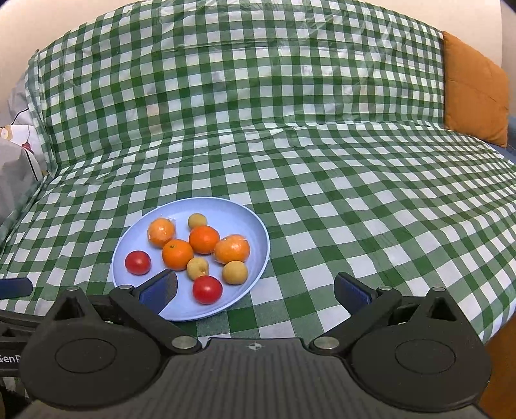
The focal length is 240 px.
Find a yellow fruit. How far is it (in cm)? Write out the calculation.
Position in the image: (198, 268)
Endpoints: (186, 271), (208, 263)
Size in pixels = √((208 − 186)² + (271 − 263)²) = 23 px
Physical size ≈ 2.7 cm
Distance = focal length × physical size ÷ size in pixels = 240 × 2.7 ÷ 23 = 28.2 cm
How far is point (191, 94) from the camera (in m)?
0.571
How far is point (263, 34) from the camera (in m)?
0.526
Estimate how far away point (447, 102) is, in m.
0.662
